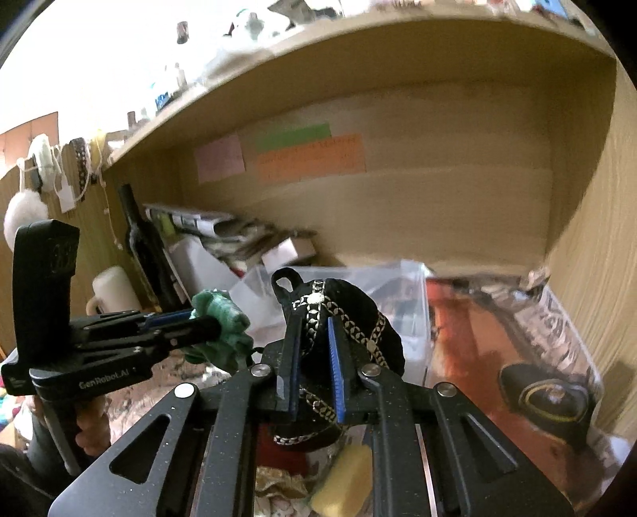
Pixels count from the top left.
[request] Estimate the distance between the camera and pixel (148,389). I need it in cm. Answer in JSON.
[reply] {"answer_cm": 26}
[request] Which is nearer to us in this shot, pixel (383,446) or pixel (296,403)? Answer in JSON.
[reply] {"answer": "pixel (383,446)"}
[request] In three-dimensional space, how far apart are pixel (306,301) and pixel (148,389) in cm? Answer in JSON.
[reply] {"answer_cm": 31}
[request] dist pixel (266,309) to pixel (383,446) in cm? Answer in JSON.
[reply] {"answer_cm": 36}
[request] Pixel (296,403) from pixel (445,162), distance in cm? Answer in JSON.
[reply] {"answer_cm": 37}
[request] Which has the lower depth value, pixel (343,353) or pixel (306,301)? Answer in JSON.
[reply] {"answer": "pixel (343,353)"}
[request] which one closer to camera, pixel (445,162) or pixel (266,309)? Answer in JSON.
[reply] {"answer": "pixel (445,162)"}
